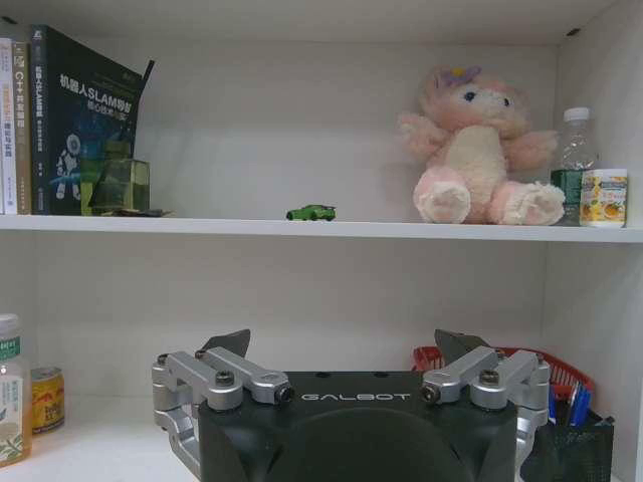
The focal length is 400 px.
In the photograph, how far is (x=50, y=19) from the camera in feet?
2.15

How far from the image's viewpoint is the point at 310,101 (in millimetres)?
724

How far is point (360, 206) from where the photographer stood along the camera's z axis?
73.6 cm

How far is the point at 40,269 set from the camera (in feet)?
2.45

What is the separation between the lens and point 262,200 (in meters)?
0.74

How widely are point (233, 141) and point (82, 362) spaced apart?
514mm

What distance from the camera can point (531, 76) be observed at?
714mm

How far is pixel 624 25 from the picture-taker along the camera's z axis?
556mm

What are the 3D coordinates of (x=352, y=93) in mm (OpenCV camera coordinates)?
(53, -280, 722)

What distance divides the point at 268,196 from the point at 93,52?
355 millimetres

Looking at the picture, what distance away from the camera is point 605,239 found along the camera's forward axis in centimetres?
49.4

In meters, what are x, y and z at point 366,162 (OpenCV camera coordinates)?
(0.080, -0.156, 0.731)

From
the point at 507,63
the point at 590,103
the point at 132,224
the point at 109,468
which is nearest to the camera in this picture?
the point at 132,224

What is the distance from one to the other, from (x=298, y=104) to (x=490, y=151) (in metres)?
0.34

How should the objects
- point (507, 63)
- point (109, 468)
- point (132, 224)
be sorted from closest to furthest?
point (132, 224) → point (109, 468) → point (507, 63)

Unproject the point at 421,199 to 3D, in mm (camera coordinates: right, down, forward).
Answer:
(133, -64, 536)

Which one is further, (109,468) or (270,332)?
(270,332)

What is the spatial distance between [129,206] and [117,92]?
21.8cm

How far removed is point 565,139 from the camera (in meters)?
0.60

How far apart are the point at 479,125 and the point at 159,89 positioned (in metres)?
0.57

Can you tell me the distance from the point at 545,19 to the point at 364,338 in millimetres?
616

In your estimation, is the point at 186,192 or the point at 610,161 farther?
the point at 186,192
